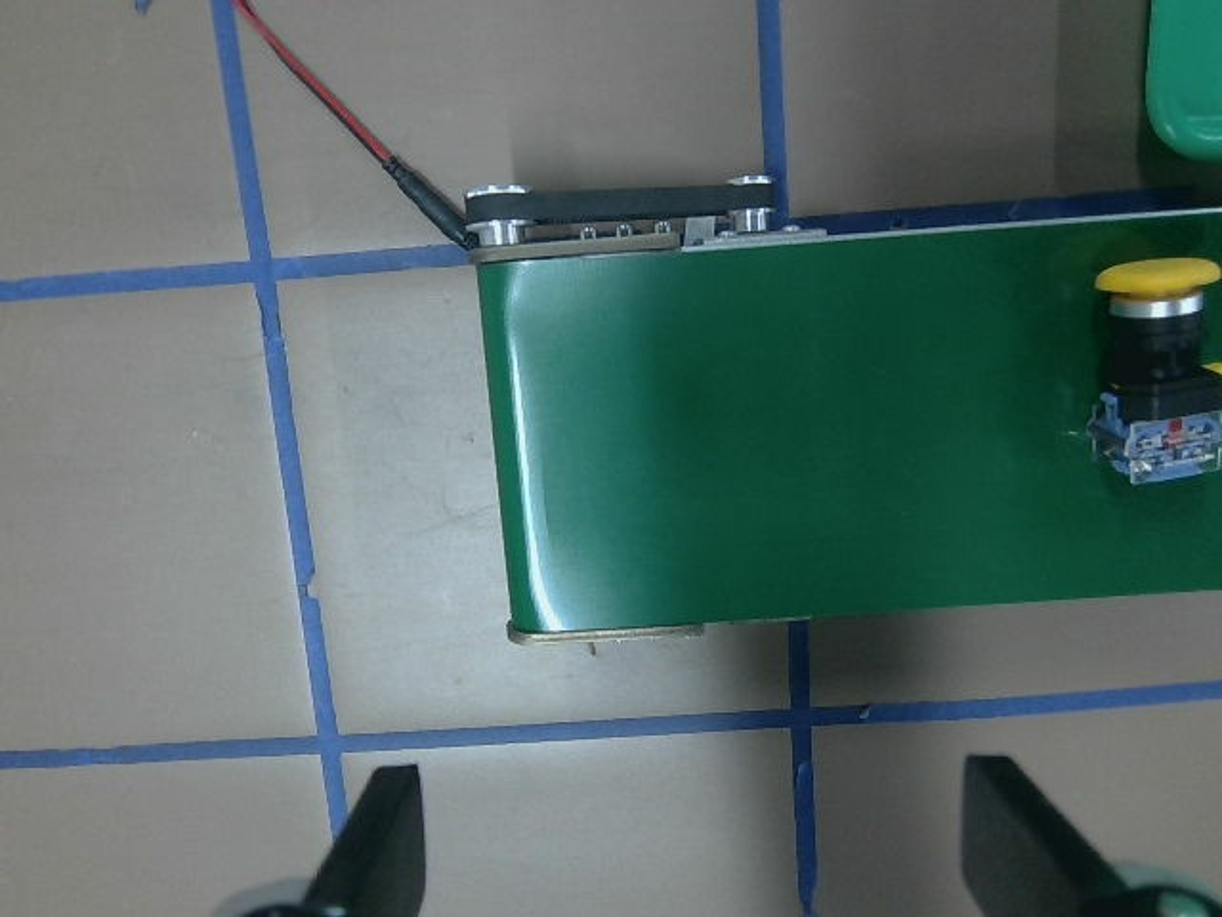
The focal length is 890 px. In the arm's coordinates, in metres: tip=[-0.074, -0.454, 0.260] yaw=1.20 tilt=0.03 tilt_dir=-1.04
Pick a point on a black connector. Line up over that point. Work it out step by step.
Black connector: pixel (443, 214)
Where the gripper would land: (661, 537)
Gap right in the image ≈ -0.094 m
Gap up in the image ≈ 0.136 m
Image right, in the arm's axes = (cos(yaw), sin(yaw)) = (cos(1.20), sin(1.20)) = (0.362, 0.932)
Image up, in the arm's axes = (-sin(yaw), cos(yaw)) = (-0.932, 0.362)
Move = gap right · image right + gap up · image up = -0.094 · (0.362, 0.932) + 0.136 · (-0.932, 0.362) = (-0.161, -0.038) m
New position = tip + move = (-0.074, -0.454) + (-0.161, -0.038) = (-0.235, -0.492) m
Distance to move = √((-0.161)² + (-0.038)²) = 0.165 m
Lined up before moving (within 0.02 m)? 0.165 ≥ 0.02, so no
